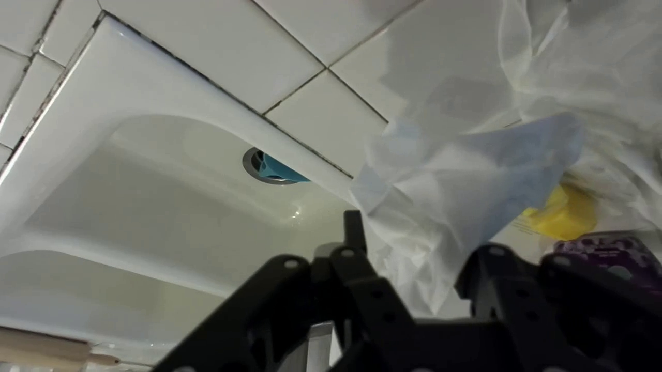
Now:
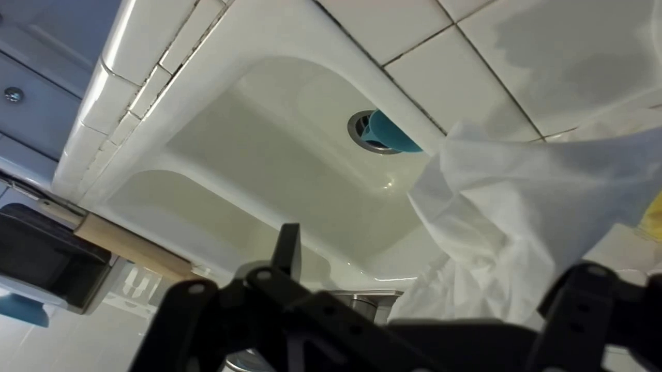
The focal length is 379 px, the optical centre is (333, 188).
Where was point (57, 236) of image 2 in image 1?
out of view
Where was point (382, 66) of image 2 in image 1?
[263, 114]
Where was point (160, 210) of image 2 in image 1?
[36, 293]
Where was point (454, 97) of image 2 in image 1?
[341, 135]
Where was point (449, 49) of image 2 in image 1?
[327, 92]
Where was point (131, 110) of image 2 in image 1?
out of view
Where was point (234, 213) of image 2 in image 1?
[132, 275]
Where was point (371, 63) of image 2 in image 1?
[250, 112]
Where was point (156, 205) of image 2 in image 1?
[30, 289]
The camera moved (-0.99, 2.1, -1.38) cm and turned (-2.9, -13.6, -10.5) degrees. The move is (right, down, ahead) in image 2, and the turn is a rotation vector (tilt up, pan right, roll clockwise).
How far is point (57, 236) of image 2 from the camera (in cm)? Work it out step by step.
Same point in image 1: out of view, so can't triangulate
Depth ≈ 84.4 cm
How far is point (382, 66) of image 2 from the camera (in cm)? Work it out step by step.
Same point in image 1: (263, 114)
Lens distortion: small
Without the rotation = (263, 114) rotated by (2.9, 13.6, 10.5) degrees = (369, 91)
Disparity in y = 91 - 66 = 25 px
Pixels from centre = 91 - 188 = -97 px
Depth = (focal length × move down - pixels from centre × move ahead) / disparity = (379 × 2.1 - (-97) × (-1.38)) / 25 = (795.9 - 133.86) / 25 = 662.04 / 25 = 26.5 cm
